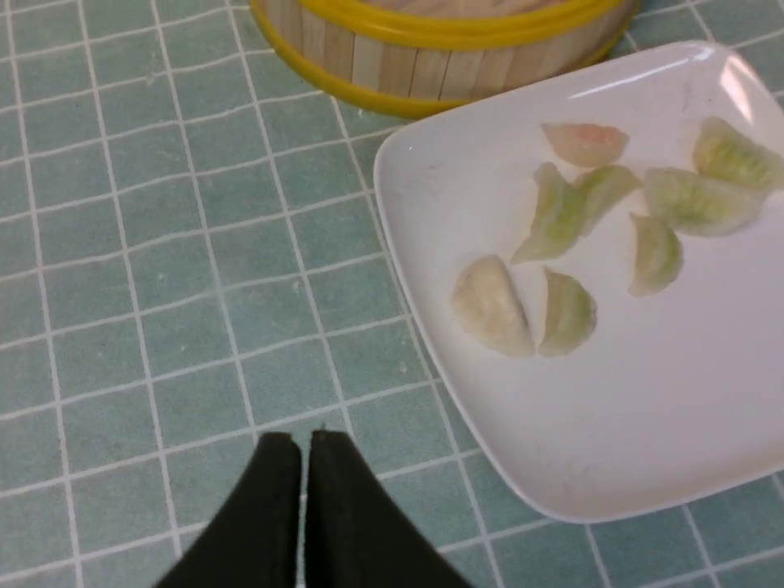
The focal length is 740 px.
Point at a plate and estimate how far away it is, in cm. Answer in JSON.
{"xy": [620, 442], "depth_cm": 36.2}
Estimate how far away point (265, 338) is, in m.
0.395
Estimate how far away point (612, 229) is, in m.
0.405
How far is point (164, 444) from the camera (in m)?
0.375
